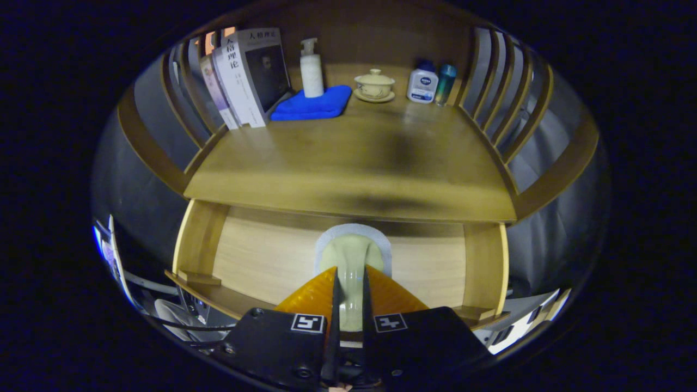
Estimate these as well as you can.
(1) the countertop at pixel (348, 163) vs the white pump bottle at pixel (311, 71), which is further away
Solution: The white pump bottle
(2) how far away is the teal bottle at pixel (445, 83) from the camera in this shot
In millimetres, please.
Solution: 266 mm
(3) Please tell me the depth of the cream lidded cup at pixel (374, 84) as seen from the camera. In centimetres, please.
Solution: 26.7 cm
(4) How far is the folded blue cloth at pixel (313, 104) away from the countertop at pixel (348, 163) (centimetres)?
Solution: 17.6 cm
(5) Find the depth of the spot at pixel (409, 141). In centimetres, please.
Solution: 24.7 cm
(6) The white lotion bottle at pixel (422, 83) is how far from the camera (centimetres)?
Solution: 27.4 cm
